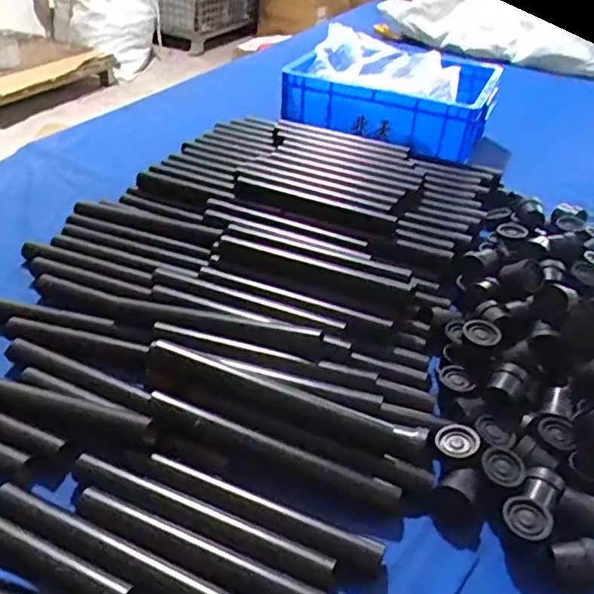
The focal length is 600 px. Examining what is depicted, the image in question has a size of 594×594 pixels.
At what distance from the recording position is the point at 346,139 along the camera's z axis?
87.7 cm

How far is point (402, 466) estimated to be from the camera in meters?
0.49

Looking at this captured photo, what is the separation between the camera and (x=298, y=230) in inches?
28.06

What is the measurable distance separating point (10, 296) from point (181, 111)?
482 millimetres

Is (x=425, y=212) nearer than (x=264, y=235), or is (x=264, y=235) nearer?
(x=264, y=235)

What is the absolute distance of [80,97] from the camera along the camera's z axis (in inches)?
102.79

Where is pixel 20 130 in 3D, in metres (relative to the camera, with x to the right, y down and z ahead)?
(-1.106, -0.668, 2.385)

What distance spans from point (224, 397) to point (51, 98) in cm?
233.3

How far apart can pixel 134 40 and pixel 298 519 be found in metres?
2.66

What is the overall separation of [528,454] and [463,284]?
22.3cm

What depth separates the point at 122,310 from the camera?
0.60 metres

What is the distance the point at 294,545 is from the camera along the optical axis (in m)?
0.44

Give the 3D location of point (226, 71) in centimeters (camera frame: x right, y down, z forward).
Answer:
(-12.0, -38.4, 101.4)

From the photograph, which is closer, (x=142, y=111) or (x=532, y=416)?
(x=532, y=416)

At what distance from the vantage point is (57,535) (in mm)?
434

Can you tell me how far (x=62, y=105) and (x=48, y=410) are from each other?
2402 mm

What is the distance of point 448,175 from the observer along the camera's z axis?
831 millimetres

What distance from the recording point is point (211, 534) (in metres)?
0.44

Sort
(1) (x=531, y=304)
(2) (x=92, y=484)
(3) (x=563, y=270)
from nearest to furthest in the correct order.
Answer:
(2) (x=92, y=484) < (1) (x=531, y=304) < (3) (x=563, y=270)

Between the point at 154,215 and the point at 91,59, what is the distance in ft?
6.89

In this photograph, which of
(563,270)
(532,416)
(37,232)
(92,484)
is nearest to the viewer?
(92,484)

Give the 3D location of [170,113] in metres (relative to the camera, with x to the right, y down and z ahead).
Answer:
(-0.212, -0.308, 1.001)

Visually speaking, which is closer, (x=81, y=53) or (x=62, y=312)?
(x=62, y=312)
